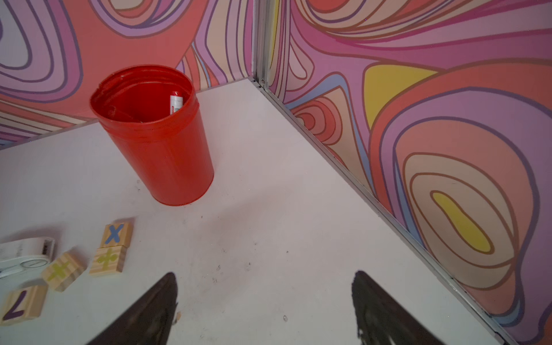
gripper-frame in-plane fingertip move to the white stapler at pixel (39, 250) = left by 27.8 centimetres, down by 9.6 centimetres
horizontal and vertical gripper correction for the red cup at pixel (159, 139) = left by 11.1 centimetres, up by 2.7 centimetres
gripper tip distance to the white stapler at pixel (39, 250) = 31.2 centimetres
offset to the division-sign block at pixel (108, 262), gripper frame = left by 20.1 centimetres, down by 11.6 centimetres, forward by 10.5 centimetres
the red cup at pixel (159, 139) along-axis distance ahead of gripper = 12.8 centimetres
